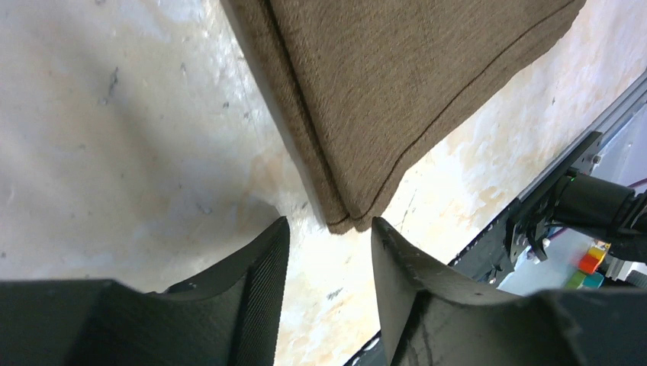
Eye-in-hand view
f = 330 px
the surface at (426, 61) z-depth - 16.9 centimetres
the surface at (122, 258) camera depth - 11.3 centimetres
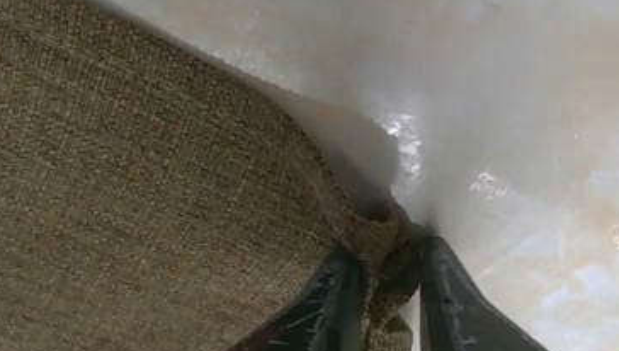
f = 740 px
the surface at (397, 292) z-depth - 15.3 centimetres
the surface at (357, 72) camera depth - 12.4 centimetres
